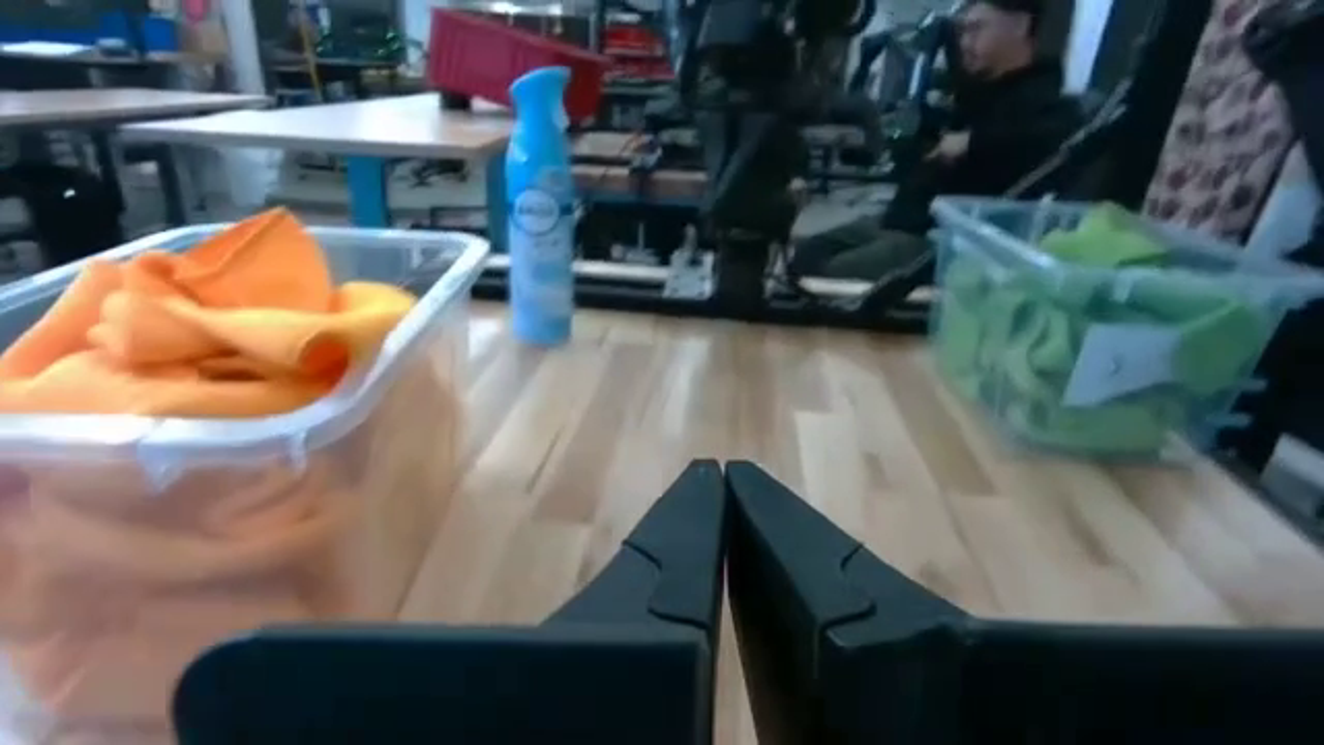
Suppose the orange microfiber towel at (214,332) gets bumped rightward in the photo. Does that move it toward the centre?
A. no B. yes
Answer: B
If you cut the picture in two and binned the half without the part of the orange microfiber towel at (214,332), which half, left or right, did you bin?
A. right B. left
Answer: A
